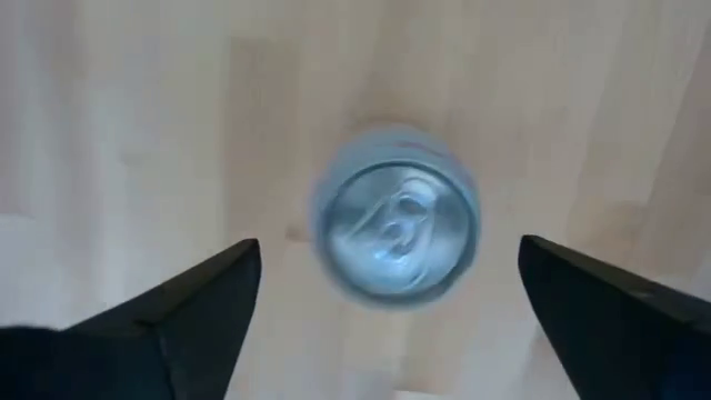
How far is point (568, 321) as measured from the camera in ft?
0.285

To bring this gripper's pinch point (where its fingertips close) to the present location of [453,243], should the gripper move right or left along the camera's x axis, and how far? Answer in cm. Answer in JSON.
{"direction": "right", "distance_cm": 2.4}

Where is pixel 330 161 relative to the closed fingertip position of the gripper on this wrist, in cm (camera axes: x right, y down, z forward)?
(-2.7, -4.4, 12.8)

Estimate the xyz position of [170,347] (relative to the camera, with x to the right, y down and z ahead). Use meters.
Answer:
(-0.032, 0.025, 0.063)

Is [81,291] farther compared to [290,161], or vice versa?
[81,291]

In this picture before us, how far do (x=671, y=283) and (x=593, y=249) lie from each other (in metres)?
0.061

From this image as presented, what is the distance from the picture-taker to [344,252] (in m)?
0.130

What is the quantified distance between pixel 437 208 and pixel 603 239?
0.185 m

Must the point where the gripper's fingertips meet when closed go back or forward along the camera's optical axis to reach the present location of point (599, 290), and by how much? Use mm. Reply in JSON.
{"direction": "back", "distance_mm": 32}

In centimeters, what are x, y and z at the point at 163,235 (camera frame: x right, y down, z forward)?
(-13.6, 2.4, 25.6)

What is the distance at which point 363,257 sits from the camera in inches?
5.09

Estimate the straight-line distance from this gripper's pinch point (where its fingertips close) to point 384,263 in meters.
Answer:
0.020

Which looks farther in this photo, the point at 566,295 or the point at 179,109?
the point at 179,109

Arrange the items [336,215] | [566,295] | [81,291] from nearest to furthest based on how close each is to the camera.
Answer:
[566,295]
[336,215]
[81,291]

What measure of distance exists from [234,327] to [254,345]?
0.207 m

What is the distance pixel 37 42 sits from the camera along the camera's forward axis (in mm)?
227

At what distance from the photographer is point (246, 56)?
22.3 centimetres

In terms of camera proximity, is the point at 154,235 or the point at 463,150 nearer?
the point at 463,150

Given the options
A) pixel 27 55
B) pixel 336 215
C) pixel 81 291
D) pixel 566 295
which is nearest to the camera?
pixel 566 295

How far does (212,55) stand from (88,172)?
12.1 centimetres

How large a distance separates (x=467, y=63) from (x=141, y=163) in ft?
0.724

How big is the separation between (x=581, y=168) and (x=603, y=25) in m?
0.084

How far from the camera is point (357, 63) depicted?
221 millimetres

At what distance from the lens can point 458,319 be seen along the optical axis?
26.2cm

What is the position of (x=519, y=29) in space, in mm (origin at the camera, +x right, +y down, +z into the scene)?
(96, -101, 212)

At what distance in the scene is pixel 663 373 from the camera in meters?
0.064

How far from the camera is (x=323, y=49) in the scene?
0.220 m
